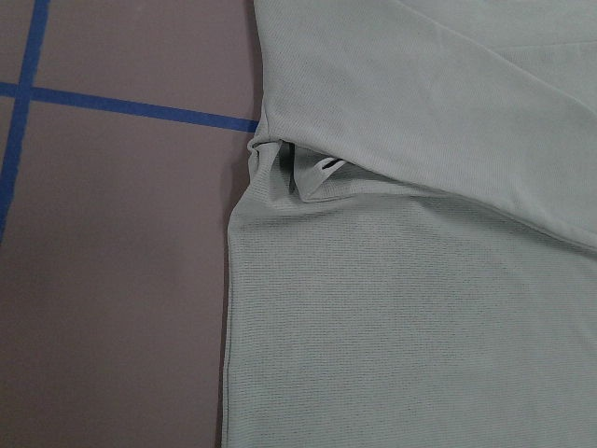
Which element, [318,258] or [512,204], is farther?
[512,204]

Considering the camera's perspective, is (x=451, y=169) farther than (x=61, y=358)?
Yes

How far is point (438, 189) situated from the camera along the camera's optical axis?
0.354 metres

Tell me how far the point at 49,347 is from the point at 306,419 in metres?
0.174

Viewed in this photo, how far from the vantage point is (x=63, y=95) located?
29.9 cm

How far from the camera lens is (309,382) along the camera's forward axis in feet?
1.007

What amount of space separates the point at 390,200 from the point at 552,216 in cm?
15.6

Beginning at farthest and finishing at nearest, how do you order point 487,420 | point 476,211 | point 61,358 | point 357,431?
1. point 476,211
2. point 487,420
3. point 357,431
4. point 61,358

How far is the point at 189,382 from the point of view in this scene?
0.286 meters

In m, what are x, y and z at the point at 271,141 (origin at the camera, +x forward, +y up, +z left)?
(0.325, 0.064, 0.020)

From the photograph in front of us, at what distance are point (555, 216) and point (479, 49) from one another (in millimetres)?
169

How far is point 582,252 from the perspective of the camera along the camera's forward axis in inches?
15.51

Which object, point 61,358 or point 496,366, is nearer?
point 61,358

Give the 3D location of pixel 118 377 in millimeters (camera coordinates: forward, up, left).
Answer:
(276, -96, 115)

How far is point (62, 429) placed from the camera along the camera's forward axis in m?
0.263

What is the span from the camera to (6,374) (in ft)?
0.854

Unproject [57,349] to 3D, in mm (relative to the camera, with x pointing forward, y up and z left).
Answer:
(270, -77, 151)

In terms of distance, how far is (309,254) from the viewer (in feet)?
1.059

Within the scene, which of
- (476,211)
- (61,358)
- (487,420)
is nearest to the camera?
(61,358)

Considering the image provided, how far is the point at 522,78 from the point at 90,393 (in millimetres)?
445

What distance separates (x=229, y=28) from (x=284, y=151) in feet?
0.363

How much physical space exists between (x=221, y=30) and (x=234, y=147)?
98 mm

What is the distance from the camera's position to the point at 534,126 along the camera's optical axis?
405 millimetres
